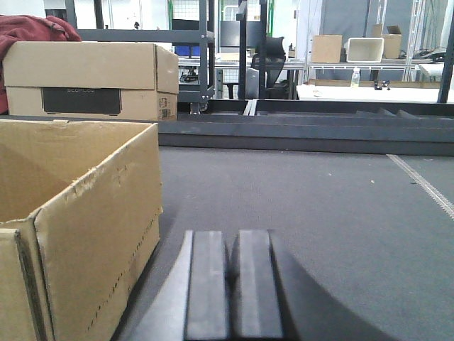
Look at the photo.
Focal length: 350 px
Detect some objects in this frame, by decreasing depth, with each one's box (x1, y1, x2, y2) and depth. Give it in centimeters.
dark red cloth: [0, 15, 82, 114], 106.8 cm
closed cardboard box: [4, 42, 179, 120], 103.0 cm
closed cardboard box: [0, 120, 162, 341], 30.1 cm

